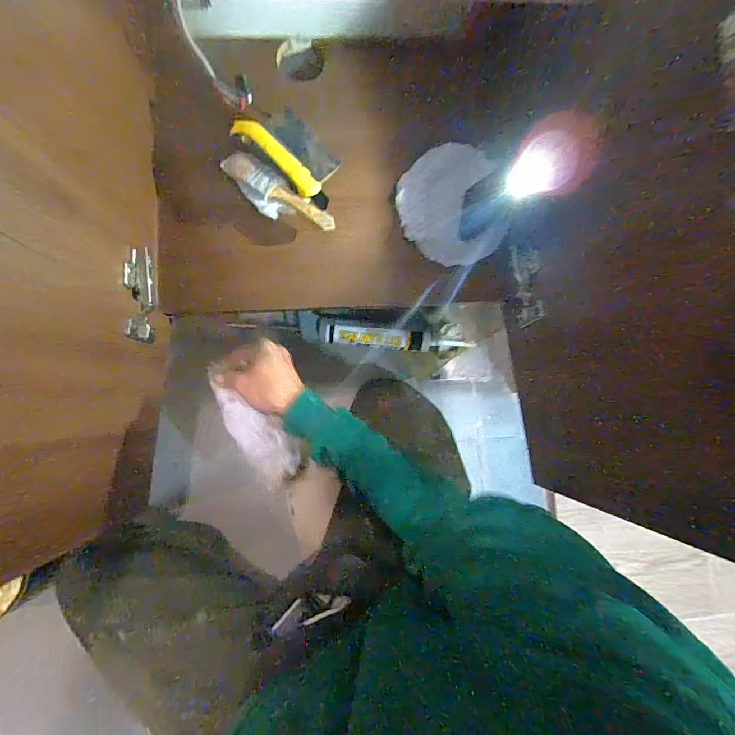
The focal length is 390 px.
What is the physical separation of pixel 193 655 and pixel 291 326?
1.717 feet

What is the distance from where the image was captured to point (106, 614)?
1.647 feet

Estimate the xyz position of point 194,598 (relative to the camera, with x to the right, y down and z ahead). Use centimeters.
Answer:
(-23.3, 31.1, 53.2)

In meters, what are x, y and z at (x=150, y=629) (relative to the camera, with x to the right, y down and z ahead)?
(-0.276, 0.334, 0.503)

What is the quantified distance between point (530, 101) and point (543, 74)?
2.9 centimetres

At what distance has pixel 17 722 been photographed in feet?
2.53

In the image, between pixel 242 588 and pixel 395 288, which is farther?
pixel 395 288

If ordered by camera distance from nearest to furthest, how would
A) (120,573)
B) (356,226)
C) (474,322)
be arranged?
1. (120,573)
2. (356,226)
3. (474,322)

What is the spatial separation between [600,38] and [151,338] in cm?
61.8

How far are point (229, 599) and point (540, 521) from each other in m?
0.43

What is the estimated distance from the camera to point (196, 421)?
0.76 m

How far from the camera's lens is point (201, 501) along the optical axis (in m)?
0.76

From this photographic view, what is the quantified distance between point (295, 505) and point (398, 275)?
493 millimetres

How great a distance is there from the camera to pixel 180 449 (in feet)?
2.48

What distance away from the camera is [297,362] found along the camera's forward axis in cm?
78.2

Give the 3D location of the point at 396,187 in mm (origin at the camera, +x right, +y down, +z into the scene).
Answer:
(48, -294, 642)

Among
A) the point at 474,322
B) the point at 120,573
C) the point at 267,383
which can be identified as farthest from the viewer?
the point at 474,322

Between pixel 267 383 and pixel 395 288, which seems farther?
pixel 395 288

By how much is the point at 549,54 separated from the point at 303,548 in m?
0.86

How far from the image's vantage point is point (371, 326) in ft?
2.51

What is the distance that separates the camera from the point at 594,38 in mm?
421

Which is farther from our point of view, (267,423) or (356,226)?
(356,226)

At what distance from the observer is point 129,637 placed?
493 millimetres
